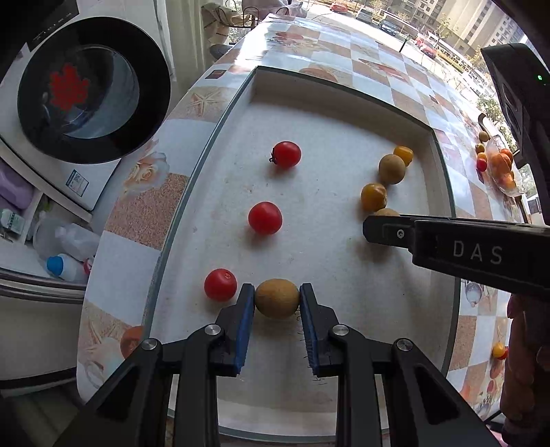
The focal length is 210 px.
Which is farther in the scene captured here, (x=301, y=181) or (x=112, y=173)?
(x=112, y=173)

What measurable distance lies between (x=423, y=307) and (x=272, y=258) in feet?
0.452

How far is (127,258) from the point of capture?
0.133m

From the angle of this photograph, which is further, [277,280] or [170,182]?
[170,182]

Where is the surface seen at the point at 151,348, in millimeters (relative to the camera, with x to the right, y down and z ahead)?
(-47, 42, 60)

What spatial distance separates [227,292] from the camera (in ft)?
0.388

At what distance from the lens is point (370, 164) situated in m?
0.178

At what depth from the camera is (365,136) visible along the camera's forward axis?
189 mm

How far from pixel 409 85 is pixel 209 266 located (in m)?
0.433

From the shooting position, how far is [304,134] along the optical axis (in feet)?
0.586

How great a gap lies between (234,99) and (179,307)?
163 millimetres

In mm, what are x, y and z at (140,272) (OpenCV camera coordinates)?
(-101, 28, 131)

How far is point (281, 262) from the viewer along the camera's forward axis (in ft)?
0.464

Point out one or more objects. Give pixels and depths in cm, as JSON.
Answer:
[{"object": "tan fruit", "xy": [276, 298], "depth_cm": 10.9}]

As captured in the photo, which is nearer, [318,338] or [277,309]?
[318,338]

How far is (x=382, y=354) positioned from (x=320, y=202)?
4.64 inches

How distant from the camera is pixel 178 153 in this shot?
163 mm

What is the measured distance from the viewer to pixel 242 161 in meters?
0.163
